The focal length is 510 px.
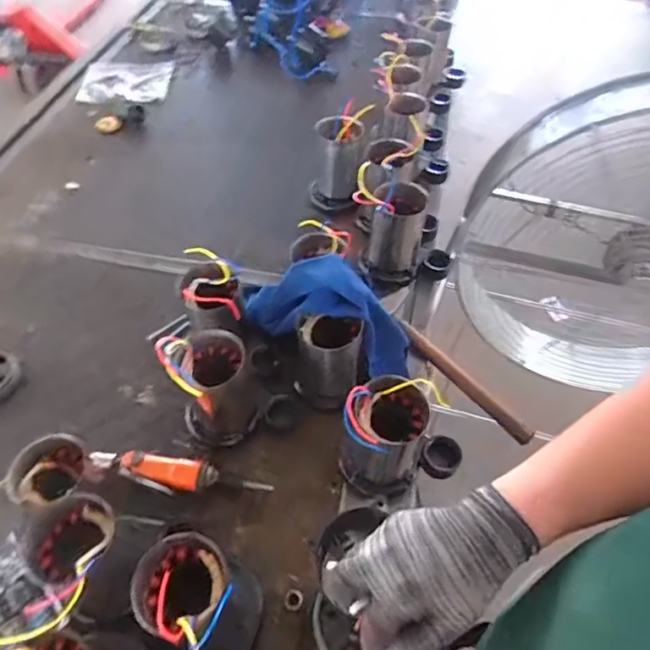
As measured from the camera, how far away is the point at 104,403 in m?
0.840

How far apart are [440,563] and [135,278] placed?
780mm

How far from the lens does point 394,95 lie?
1100mm

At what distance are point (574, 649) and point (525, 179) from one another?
3.192 feet

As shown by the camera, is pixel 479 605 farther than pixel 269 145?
No

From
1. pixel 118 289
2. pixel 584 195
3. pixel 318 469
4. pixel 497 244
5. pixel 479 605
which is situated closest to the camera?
pixel 479 605

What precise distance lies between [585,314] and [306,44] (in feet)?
3.888

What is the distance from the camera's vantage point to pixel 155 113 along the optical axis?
1374 millimetres

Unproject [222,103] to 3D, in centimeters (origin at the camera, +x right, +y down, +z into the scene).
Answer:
(-28.9, -62.1, 143.2)

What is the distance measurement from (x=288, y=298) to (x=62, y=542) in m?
0.432

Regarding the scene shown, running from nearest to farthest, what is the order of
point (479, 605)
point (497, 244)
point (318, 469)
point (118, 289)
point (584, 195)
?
point (479, 605)
point (318, 469)
point (118, 289)
point (584, 195)
point (497, 244)

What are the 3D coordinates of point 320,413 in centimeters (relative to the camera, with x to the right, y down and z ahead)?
(-0.7, 13.9, 80.9)

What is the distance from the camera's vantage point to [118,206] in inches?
44.96

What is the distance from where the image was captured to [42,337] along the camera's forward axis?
87.6 centimetres

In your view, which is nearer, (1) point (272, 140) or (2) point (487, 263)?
(2) point (487, 263)

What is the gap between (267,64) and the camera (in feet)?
4.898

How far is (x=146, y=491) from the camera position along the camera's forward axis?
0.734 metres

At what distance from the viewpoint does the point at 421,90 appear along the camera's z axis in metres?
1.367

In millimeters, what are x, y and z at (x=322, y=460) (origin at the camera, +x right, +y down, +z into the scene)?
(-5, 206, 785)

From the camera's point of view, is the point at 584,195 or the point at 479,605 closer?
the point at 479,605

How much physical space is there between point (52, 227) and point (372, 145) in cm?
70.9

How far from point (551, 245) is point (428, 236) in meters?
0.453

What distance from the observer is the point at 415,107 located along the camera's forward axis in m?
1.091
